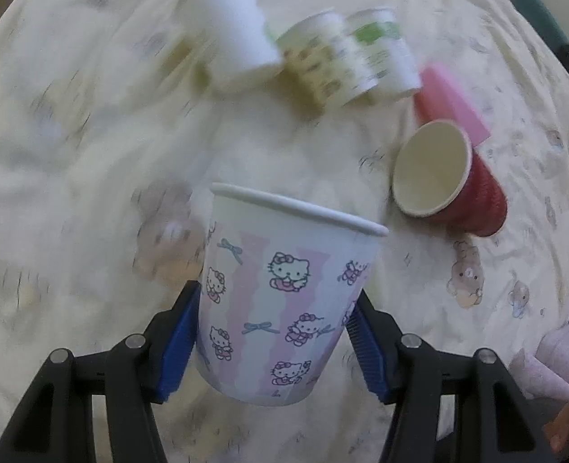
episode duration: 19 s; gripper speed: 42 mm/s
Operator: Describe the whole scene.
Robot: A black gripper is around a pale cup printed with cartoon cats, above a light cloth with a faint printed pattern. Several other cups lie near the top of the view, including white, patterned, pink and dark red ones.
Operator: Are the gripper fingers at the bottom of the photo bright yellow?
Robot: No, the gripper fingers are black.
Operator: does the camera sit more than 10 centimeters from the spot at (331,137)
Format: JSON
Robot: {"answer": true}
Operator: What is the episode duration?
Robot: The episode duration is 19 s.
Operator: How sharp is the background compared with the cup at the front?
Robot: The background is blurrier.
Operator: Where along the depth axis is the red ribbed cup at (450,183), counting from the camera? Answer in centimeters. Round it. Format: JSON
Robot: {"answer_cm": 18}
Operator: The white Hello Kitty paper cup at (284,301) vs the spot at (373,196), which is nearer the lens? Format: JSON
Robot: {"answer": "white Hello Kitty paper cup at (284,301)"}
